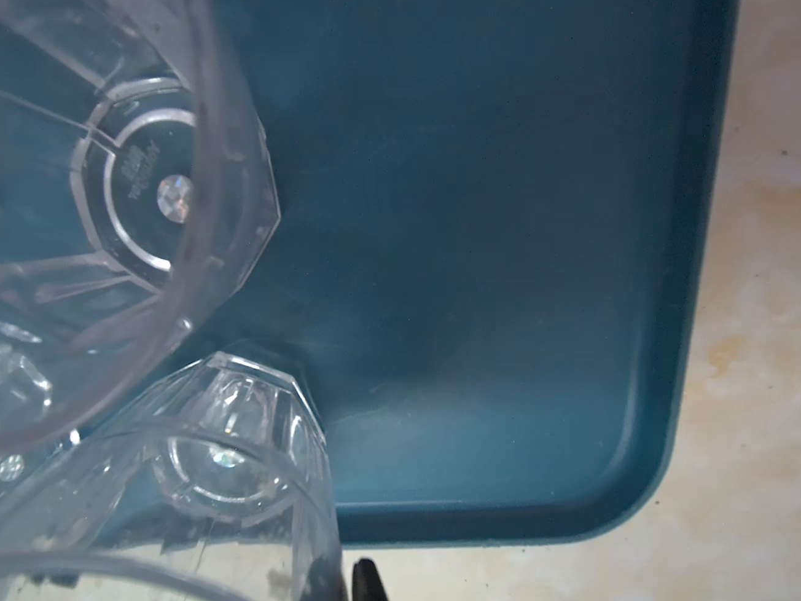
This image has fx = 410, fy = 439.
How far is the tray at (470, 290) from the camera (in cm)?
13.8
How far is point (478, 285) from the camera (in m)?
0.14
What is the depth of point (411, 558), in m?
0.17
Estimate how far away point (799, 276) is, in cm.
14.3
